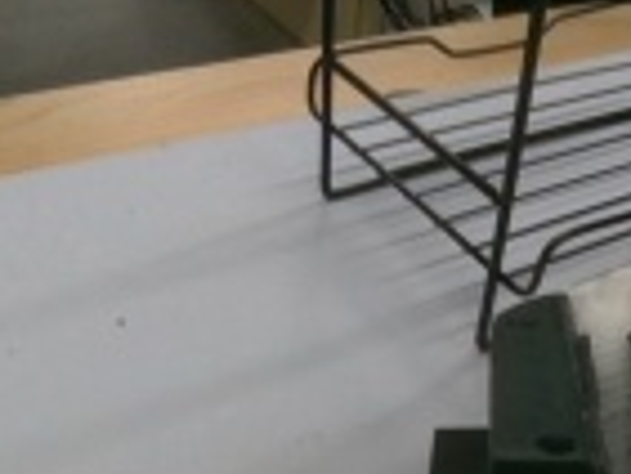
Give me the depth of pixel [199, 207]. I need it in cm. 40.1 centimeters
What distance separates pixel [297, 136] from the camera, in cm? 45.0 centimeters
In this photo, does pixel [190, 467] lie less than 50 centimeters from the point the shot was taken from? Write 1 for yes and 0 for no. 1
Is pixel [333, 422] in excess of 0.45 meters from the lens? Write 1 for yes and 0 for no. 0
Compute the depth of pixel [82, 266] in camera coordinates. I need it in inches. 14.5 inches
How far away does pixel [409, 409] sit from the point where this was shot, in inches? 12.4 inches
